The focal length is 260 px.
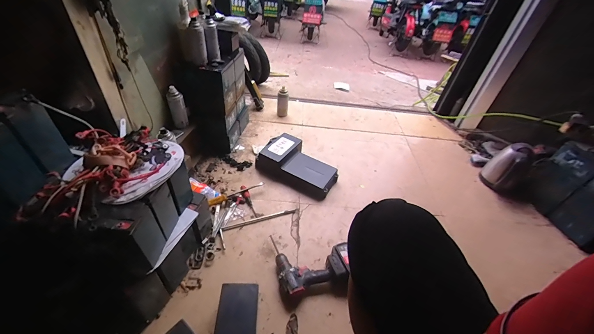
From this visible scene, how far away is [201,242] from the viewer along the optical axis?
87.7cm

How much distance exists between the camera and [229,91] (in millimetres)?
1153

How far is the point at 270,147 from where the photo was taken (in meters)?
1.17

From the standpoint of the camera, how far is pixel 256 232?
0.93 m

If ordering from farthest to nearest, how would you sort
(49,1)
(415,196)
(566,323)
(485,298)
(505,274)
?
1. (415,196)
2. (505,274)
3. (49,1)
4. (485,298)
5. (566,323)

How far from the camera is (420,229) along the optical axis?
392 mm

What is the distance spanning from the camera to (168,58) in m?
0.96

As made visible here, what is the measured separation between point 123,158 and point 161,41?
0.54m

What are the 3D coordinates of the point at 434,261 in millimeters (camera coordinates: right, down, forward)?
(207, 142, 390)

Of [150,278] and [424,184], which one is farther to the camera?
[424,184]

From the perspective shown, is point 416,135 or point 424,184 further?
point 416,135

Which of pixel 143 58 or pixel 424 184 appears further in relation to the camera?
pixel 424 184

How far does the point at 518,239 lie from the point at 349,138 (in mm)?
860

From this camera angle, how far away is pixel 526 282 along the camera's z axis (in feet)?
2.70

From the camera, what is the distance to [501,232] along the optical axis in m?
1.07

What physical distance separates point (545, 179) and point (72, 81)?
172.4 centimetres

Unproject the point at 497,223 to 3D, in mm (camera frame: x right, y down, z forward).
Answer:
(845, 238, 1094)

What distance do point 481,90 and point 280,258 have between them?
63.80 inches

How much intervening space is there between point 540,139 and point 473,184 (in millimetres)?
408

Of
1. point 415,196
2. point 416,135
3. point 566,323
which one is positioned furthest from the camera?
point 416,135

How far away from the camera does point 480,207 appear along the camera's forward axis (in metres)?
1.14

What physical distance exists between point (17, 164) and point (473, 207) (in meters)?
1.47

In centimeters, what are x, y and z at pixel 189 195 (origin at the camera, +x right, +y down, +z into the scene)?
(-32.3, 8.5, 78.4)
